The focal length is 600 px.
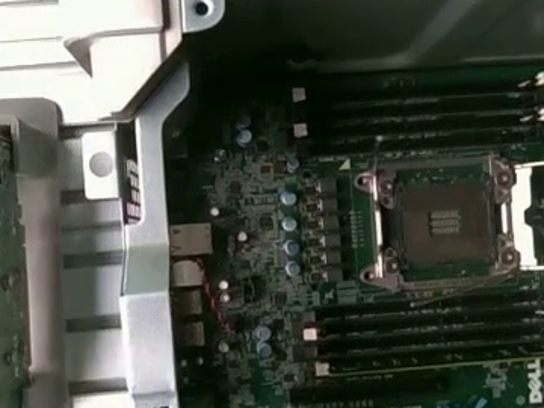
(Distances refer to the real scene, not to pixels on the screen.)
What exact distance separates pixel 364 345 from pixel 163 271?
0.18 m

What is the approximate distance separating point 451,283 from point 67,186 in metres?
0.24

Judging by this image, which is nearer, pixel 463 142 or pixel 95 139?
pixel 95 139

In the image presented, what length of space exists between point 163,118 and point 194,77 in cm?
2.6

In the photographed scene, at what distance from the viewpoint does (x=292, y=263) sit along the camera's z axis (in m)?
0.35

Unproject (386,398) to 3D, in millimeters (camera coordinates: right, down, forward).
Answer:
(68, 116, 348)

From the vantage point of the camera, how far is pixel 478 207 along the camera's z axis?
358mm

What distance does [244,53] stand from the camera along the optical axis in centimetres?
31.3

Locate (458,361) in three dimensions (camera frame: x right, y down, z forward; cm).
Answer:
(10.9, 9.3, 34.5)

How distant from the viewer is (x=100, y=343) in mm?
359

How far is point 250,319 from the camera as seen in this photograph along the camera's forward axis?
34.8cm

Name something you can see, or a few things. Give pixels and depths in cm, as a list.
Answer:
- gpu card (2, 239): 30.0 cm

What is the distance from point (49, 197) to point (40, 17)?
11.2cm

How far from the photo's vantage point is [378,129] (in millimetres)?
357

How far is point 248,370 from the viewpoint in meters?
0.35

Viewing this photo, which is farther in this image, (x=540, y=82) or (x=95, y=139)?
(x=540, y=82)

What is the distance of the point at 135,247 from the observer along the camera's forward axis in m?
0.21

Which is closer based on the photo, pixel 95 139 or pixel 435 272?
pixel 95 139
